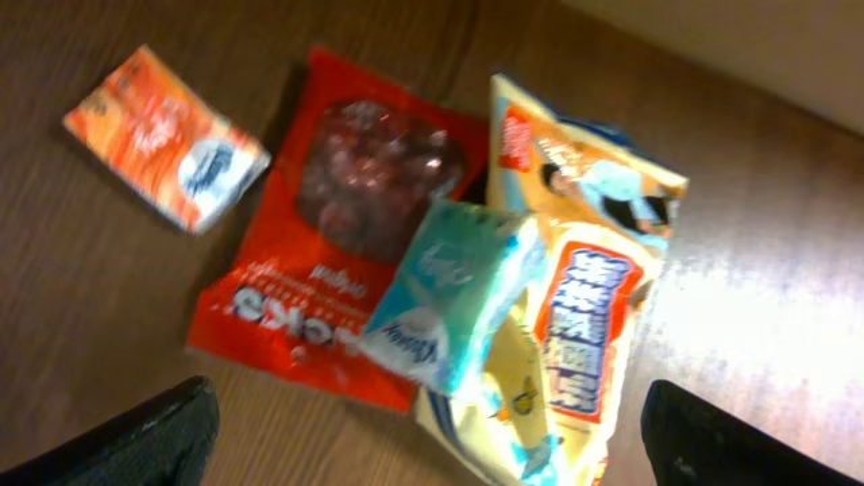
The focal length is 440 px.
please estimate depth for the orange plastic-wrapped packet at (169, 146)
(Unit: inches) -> 8.4 inches.
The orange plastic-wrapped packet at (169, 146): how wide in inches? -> 2.1 inches.
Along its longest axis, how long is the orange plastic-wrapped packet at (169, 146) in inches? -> 3.4 inches.
